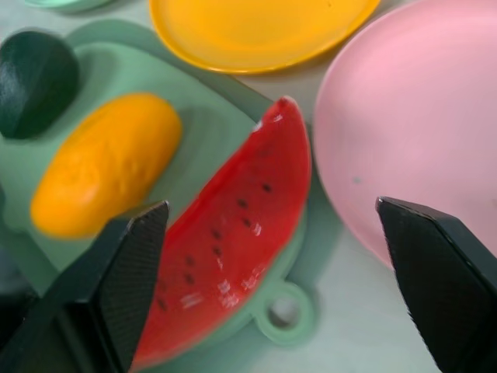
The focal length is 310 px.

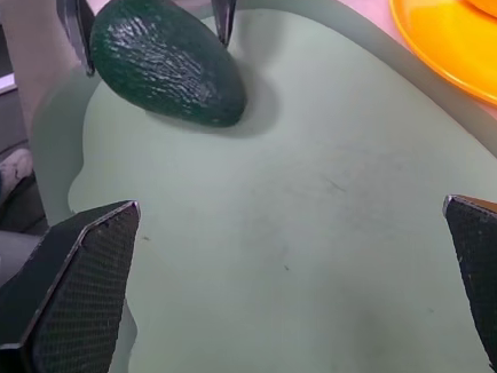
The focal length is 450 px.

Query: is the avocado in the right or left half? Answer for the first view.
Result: left
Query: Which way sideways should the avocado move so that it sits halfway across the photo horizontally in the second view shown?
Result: right
